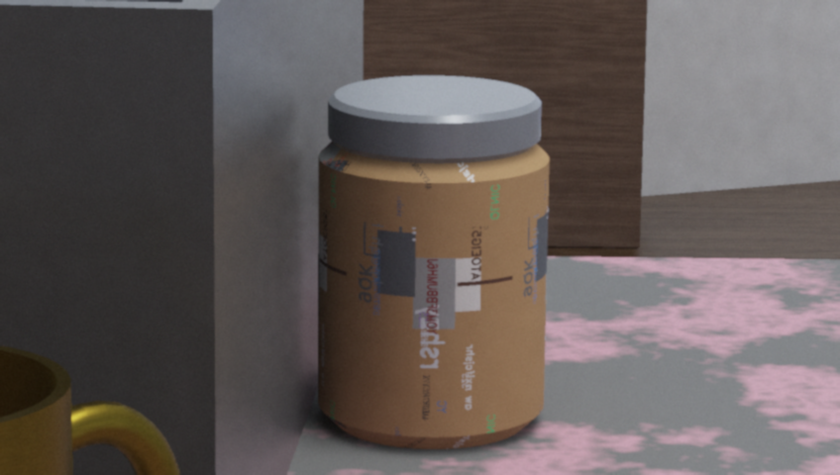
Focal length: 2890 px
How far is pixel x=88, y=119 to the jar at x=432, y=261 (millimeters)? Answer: about 205 mm
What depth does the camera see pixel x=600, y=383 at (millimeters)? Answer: about 978 mm
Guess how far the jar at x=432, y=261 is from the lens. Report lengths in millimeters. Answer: about 887 mm
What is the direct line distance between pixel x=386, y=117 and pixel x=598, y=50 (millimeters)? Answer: about 2957 mm
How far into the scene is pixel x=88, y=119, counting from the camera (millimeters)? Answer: about 703 mm
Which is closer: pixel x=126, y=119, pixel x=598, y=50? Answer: pixel x=126, y=119
